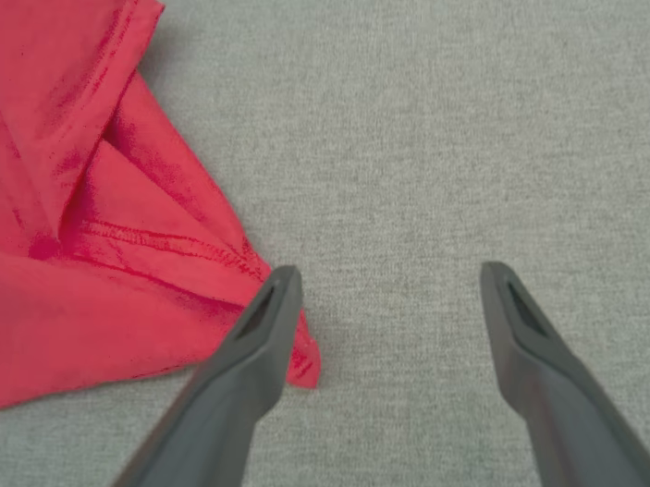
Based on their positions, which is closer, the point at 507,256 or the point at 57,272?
the point at 507,256

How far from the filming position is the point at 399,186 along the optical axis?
0.185 metres

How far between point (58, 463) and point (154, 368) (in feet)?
0.166

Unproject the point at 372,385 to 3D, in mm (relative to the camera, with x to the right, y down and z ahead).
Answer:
(17, 49, 157)

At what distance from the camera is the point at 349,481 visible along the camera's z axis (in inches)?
5.83

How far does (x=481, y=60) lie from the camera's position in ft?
0.669

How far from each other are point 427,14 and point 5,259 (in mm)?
219

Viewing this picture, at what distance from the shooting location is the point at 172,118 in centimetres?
23.3

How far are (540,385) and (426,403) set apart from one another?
82mm

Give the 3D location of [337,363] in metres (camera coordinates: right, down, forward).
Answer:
(0.005, 0.043, 0.163)

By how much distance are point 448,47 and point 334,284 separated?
12.8cm

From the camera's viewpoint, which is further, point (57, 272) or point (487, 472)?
point (57, 272)

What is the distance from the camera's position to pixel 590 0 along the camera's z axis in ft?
0.681

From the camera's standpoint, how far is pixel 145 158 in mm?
208

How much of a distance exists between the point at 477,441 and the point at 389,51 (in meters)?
0.177

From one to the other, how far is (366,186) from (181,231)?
7.5 centimetres

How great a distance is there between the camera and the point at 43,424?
0.183 meters

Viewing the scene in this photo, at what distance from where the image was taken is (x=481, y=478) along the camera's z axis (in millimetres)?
138

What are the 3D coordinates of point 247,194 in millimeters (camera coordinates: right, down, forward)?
(-33, -21, 202)

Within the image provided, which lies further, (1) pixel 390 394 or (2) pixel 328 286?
(2) pixel 328 286

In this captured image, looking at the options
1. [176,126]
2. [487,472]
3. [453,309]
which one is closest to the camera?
[487,472]

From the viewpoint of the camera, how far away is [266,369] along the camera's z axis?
0.086m

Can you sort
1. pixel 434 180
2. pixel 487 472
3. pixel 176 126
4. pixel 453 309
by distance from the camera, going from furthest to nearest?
pixel 176 126
pixel 434 180
pixel 453 309
pixel 487 472
